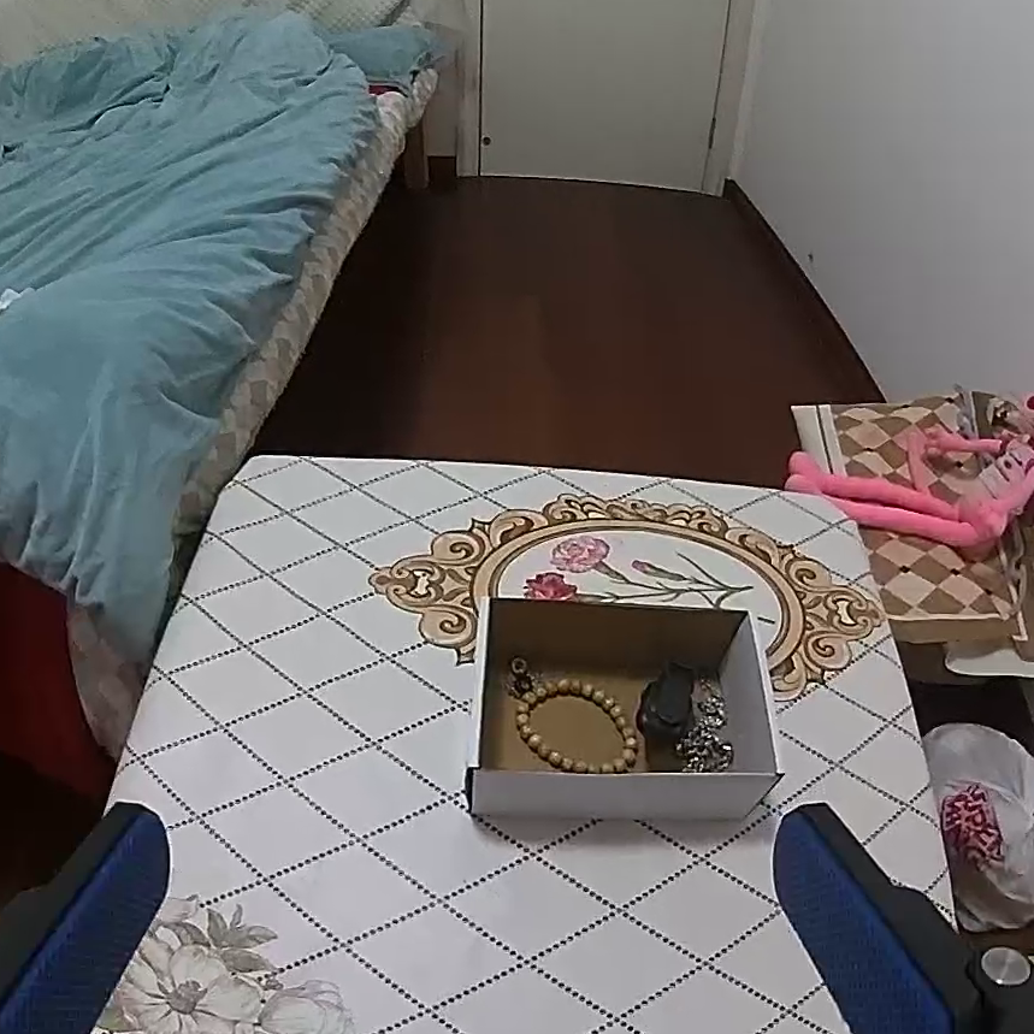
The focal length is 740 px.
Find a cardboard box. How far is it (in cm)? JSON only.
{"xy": [618, 647], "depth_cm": 49.6}
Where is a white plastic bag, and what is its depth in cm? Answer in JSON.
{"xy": [1005, 815], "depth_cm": 68.7}
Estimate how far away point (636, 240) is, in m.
1.984
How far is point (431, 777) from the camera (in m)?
0.466
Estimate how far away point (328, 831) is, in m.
0.440
